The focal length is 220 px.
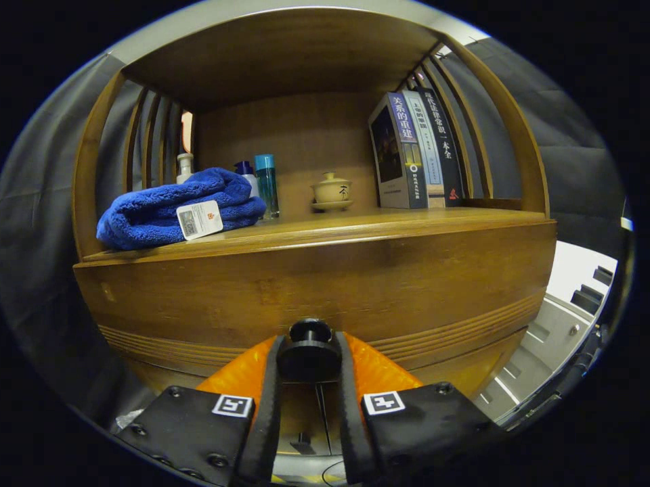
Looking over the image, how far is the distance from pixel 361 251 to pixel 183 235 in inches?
5.96

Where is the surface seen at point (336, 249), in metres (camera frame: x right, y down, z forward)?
(0.007, 0.005, 0.145)

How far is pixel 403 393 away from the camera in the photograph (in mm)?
69

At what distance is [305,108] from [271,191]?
0.30 metres

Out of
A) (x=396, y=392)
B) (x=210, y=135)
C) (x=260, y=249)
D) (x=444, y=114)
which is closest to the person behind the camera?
(x=396, y=392)

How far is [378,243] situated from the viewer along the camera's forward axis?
5.77 inches

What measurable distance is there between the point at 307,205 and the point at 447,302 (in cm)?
44.1

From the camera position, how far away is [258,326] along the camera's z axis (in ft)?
0.49

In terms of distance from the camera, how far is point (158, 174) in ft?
1.06

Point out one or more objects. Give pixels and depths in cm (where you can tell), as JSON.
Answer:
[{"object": "teal bottle", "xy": [267, 182], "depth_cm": 43.5}, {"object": "round black knob", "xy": [309, 352], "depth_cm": 11.1}, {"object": "pump bottle", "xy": [185, 166], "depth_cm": 38.6}, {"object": "folded blue towel", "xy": [179, 207], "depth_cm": 16.7}, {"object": "small lidded cup", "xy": [332, 191], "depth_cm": 43.7}, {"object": "countertop", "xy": [358, 227]}]

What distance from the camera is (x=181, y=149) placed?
406 millimetres

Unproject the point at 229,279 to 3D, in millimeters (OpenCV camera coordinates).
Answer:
(-67, 29, 145)

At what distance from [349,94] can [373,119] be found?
0.16 m

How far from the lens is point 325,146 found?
0.51m

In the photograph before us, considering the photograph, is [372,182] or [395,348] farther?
[372,182]

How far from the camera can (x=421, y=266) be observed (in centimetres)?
15.1

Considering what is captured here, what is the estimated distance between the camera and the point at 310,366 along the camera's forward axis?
0.358 ft

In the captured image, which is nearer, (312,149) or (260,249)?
(260,249)
